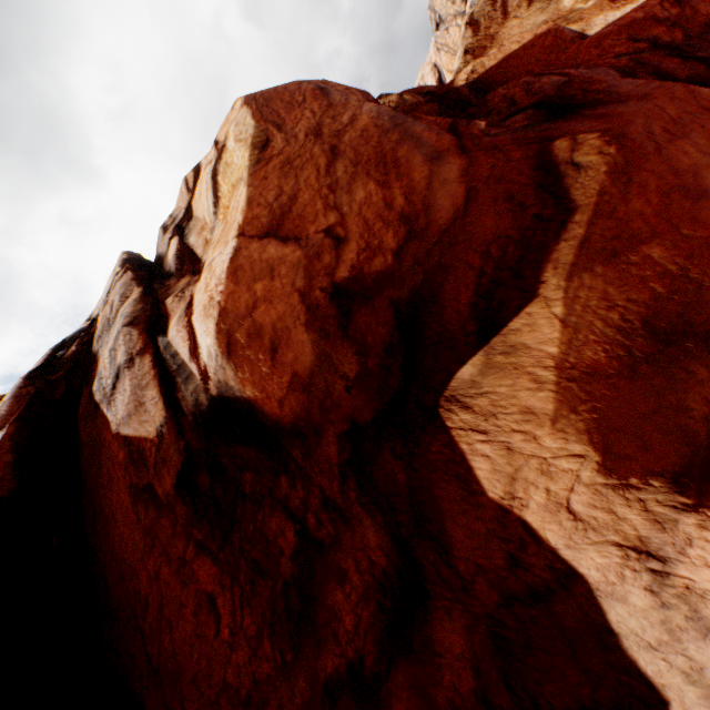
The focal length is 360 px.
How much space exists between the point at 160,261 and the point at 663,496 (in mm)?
6751

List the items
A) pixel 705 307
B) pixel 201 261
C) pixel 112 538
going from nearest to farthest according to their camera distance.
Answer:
pixel 705 307 < pixel 112 538 < pixel 201 261

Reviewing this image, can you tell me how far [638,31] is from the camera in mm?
5145

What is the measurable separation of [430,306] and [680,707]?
2.64m

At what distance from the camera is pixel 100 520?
3982mm

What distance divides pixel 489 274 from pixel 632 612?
2.20m

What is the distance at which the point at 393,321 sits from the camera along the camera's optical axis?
3.19m

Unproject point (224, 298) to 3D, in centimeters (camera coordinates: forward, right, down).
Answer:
(321, -118, -51)

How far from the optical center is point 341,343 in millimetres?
3043

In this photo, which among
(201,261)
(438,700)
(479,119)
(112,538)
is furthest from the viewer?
(479,119)

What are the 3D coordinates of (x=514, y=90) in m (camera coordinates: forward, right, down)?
(4.84, 2.17, -3.61)

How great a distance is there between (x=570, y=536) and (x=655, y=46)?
250 inches

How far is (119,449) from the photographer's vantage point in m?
3.74

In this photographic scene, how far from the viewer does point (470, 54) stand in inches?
414

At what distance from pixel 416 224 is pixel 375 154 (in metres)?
0.93

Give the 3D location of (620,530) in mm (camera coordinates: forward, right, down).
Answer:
(1829, 1369, 906)

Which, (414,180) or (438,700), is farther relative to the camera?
(414,180)

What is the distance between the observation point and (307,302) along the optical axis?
122 inches

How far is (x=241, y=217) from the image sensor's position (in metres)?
3.50

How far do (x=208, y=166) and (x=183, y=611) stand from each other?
552cm

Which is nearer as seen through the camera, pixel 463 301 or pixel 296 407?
pixel 463 301

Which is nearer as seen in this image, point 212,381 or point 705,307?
point 705,307

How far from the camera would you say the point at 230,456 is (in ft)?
11.1
